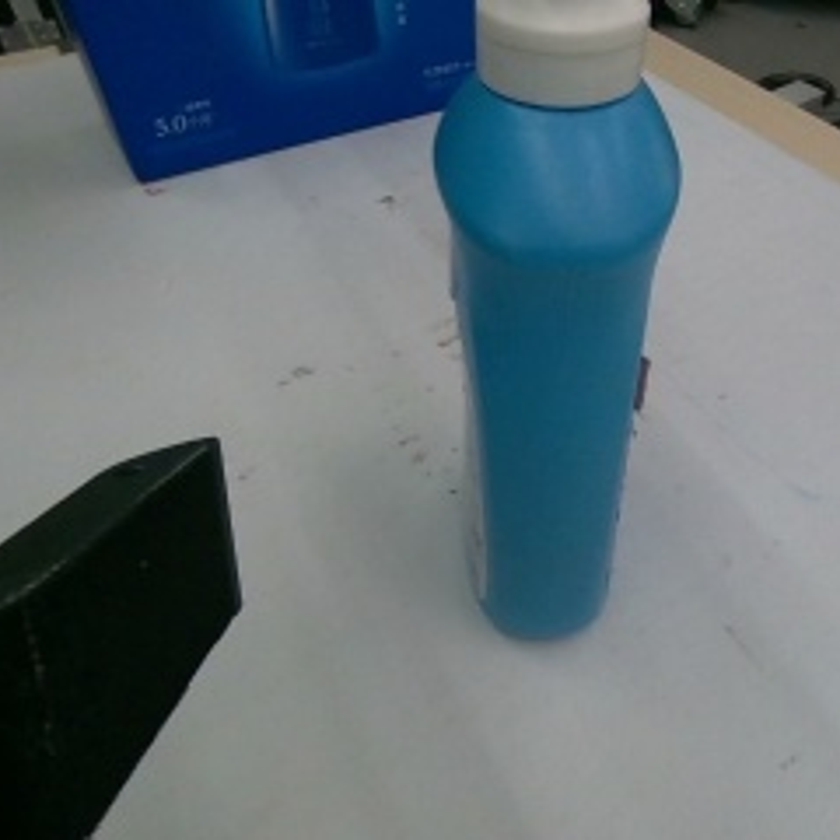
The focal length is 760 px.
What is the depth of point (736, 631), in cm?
25.6
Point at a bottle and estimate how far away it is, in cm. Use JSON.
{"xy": [554, 148], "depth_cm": 13.9}
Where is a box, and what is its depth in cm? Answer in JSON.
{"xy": [232, 78], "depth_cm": 42.9}
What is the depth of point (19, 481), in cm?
29.3
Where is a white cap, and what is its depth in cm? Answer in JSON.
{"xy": [558, 43], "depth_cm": 13.0}
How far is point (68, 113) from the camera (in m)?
0.500
